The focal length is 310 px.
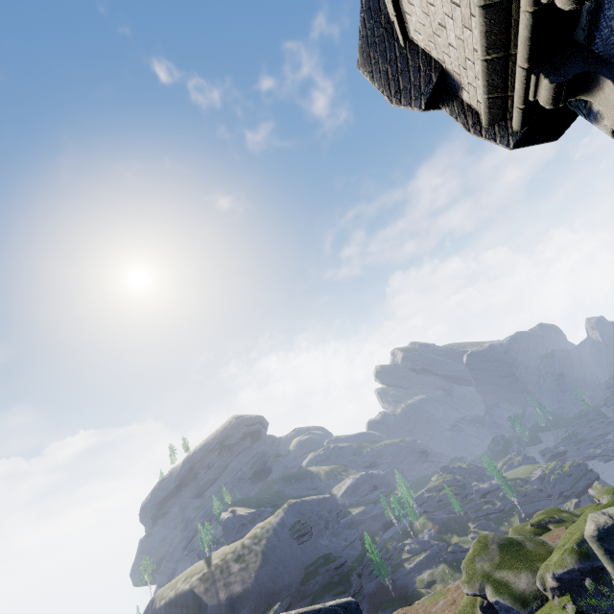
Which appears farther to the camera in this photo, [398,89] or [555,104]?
[398,89]

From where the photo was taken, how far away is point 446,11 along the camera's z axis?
3.10 meters

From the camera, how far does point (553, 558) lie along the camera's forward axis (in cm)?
2650

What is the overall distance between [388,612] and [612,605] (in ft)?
264

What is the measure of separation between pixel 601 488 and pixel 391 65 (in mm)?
73536

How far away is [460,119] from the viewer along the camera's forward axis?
416cm

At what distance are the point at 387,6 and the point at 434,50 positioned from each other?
110 cm

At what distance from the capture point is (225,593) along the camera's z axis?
79562mm

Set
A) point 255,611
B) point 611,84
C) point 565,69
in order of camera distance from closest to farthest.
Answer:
point 611,84
point 565,69
point 255,611

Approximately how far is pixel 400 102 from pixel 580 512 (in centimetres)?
6787

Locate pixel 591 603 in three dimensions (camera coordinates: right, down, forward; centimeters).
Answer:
(2079, 2170, 2244)

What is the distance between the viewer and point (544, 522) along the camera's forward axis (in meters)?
45.9

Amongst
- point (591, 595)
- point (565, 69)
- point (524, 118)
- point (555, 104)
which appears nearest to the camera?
point (565, 69)

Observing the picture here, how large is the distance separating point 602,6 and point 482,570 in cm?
4185

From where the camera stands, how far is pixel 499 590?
27672 mm

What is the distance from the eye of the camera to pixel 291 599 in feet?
258

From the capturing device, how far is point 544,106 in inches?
118

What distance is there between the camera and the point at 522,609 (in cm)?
2586

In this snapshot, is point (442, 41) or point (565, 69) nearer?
point (565, 69)

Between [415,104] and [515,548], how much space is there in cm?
4196

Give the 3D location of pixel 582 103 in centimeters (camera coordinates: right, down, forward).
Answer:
(276, -204, 308)

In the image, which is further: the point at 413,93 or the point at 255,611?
the point at 255,611

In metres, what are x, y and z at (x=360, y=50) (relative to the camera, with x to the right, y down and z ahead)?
(0.88, -4.24, 5.07)
